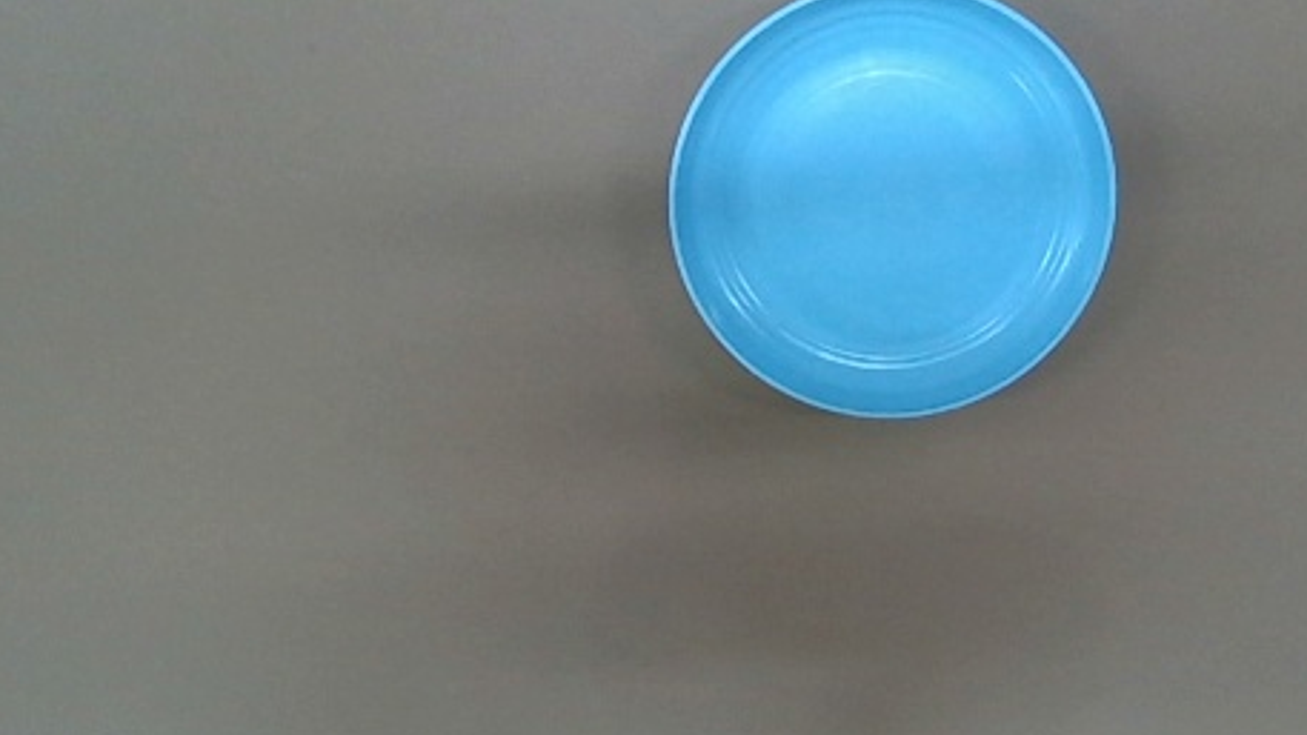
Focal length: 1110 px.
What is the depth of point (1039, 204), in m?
0.506
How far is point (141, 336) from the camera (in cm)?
54.1
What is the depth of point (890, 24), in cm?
47.8
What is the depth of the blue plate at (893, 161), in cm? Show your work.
Physical size ≈ 19.6 cm
Opposite edges: (670, 197), (1113, 197)
Apparent size = 1113 - 670 = 443 px
Distance from the camera = focal length × physical size / apparent size = 1110 × 19.6 / 443 = 49.1 cm
